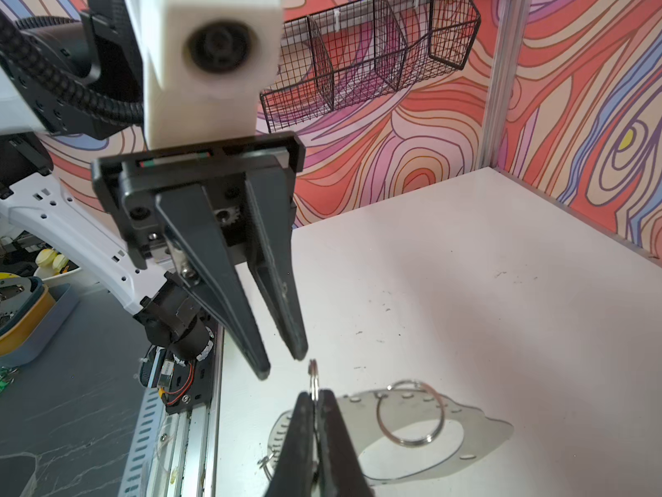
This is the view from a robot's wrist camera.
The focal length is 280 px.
point x=474, y=428 distance to camera = 34.3 cm
point x=476, y=370 distance to camera = 39.3 cm
point x=603, y=418 distance to camera = 33.8 cm
